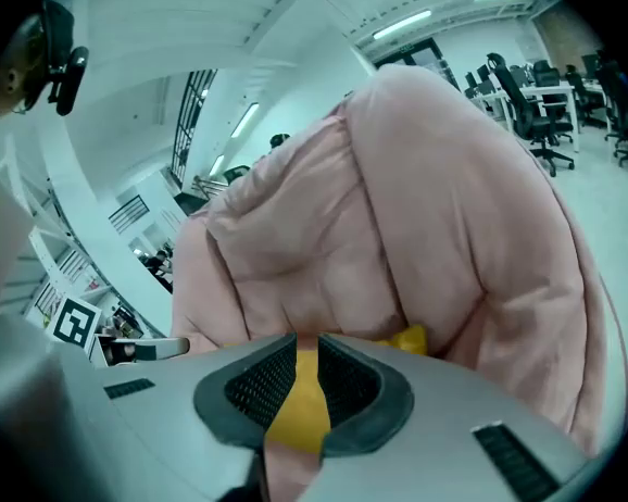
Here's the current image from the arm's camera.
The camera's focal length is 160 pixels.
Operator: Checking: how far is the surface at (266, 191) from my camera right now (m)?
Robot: Looks like 0.255 m.
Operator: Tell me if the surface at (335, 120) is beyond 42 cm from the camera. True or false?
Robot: false
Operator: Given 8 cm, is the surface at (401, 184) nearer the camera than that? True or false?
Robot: false
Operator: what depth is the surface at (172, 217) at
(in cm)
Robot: It's roughly 246.8 cm from the lens.
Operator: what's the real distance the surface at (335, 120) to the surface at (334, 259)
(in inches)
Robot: Straight line: 8.5 in.
